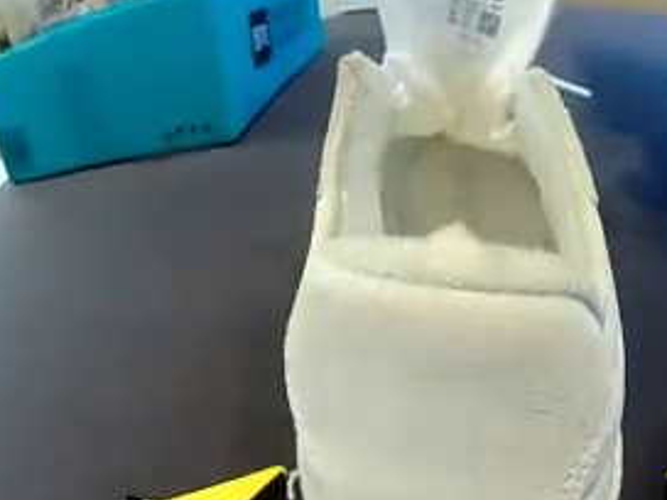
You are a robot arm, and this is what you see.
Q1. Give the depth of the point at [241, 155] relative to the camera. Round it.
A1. Roughly 42 centimeters.

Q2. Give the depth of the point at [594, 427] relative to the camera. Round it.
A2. Roughly 6 centimeters.

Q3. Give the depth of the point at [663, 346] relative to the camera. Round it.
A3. Roughly 18 centimeters.

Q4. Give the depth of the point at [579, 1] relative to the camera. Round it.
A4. Roughly 183 centimeters.

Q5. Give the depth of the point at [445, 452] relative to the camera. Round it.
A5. Roughly 6 centimeters.

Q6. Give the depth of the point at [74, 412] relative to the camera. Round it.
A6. Roughly 22 centimeters.

